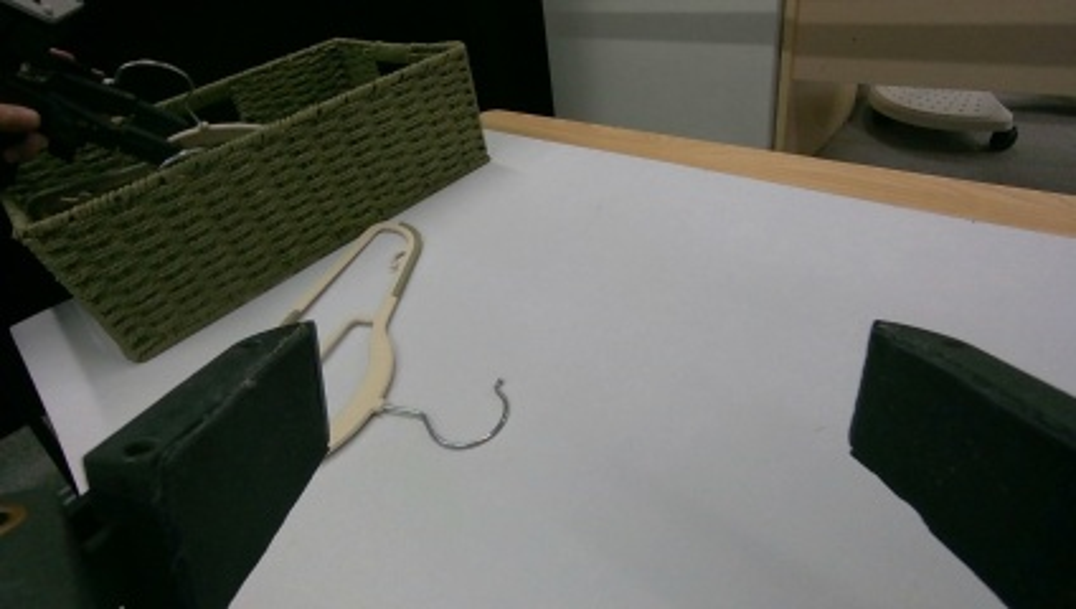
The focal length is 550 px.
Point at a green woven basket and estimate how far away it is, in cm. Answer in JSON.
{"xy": [168, 247], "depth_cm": 40.4}
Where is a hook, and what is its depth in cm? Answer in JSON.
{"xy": [387, 409], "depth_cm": 33.1}
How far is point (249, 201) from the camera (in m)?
0.433
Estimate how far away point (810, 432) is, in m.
0.269
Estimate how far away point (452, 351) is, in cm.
36.5
